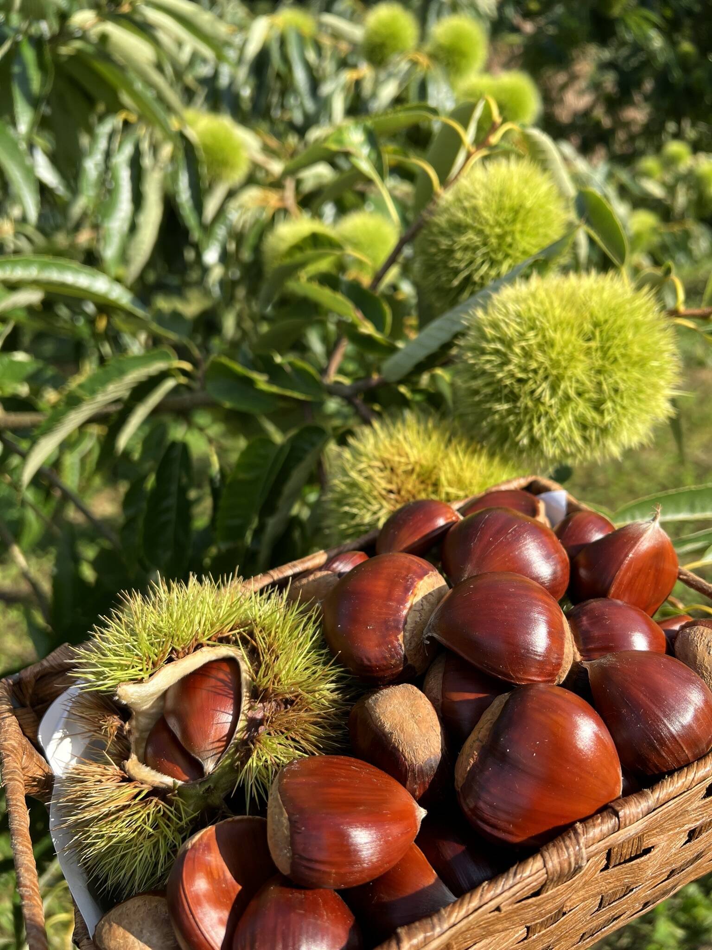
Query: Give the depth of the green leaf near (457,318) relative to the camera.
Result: 39.8cm
